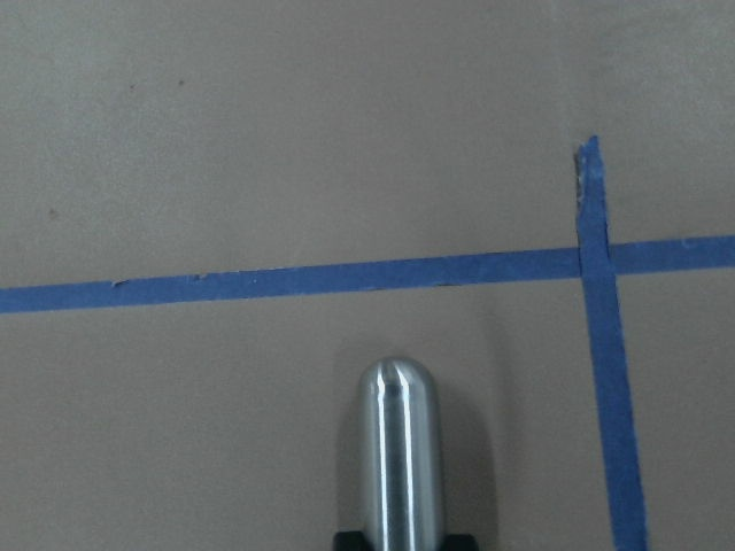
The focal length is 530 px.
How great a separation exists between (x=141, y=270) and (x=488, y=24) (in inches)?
6.00

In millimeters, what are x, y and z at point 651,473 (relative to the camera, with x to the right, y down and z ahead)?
(82, 56, 154)

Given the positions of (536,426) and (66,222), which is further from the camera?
(66,222)

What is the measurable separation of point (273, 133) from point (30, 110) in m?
0.11

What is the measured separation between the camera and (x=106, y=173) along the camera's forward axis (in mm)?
205

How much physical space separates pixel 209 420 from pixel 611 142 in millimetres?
162

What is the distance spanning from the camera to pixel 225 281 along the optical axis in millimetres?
188

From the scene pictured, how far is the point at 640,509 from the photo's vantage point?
6.03 inches

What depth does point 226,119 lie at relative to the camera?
0.20 m

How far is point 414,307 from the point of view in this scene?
0.17 meters

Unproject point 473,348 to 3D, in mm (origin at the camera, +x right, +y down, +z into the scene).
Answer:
(33, 22, 169)

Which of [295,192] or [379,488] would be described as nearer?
[379,488]

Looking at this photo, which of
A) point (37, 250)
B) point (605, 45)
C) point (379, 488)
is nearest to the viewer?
point (379, 488)

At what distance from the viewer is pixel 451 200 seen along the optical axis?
0.18 metres

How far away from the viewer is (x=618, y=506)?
0.15m

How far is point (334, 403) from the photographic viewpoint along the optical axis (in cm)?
17.4

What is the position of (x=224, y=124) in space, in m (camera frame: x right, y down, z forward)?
(-0.054, -0.058, 0.200)

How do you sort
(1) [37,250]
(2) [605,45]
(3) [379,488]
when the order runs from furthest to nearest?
(1) [37,250] → (2) [605,45] → (3) [379,488]

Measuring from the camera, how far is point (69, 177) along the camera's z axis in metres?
0.21

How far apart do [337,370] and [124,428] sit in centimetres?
7.8

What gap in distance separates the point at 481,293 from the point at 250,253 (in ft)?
0.27

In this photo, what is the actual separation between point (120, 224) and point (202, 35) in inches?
3.18

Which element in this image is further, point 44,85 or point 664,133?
point 44,85
